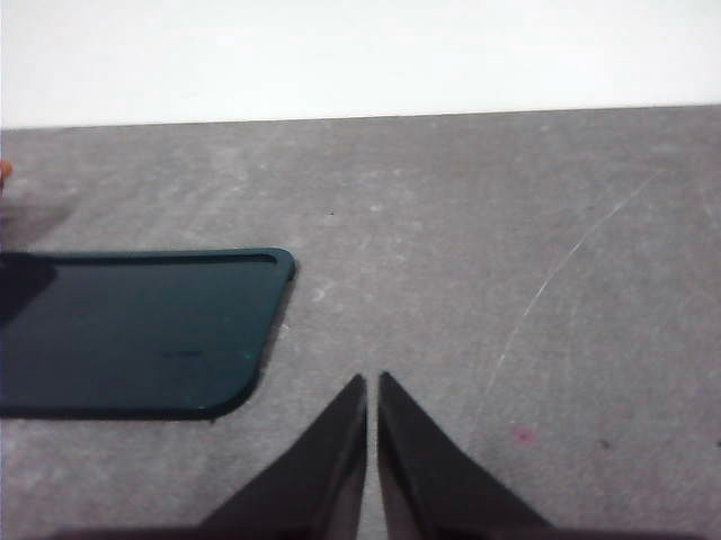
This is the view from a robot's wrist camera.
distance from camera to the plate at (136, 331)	33.1 cm.
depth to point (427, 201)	46.8 cm.
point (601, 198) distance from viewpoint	45.2 cm.
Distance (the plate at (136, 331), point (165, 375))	5.4 cm.
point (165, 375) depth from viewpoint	29.3 cm.
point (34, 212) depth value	50.3 cm.
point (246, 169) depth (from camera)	56.4 cm.
